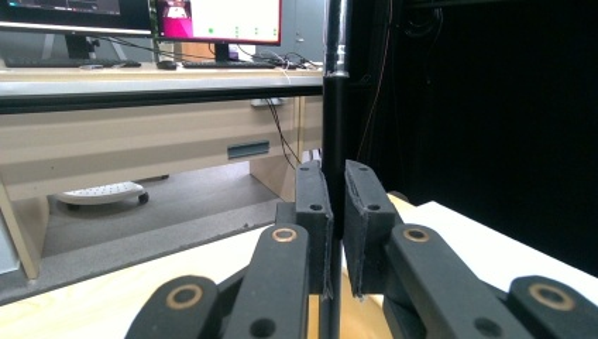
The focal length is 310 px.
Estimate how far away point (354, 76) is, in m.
1.273
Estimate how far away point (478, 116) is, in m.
1.148
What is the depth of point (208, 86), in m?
0.997
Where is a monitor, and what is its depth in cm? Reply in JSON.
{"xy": [220, 23], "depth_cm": 153.3}
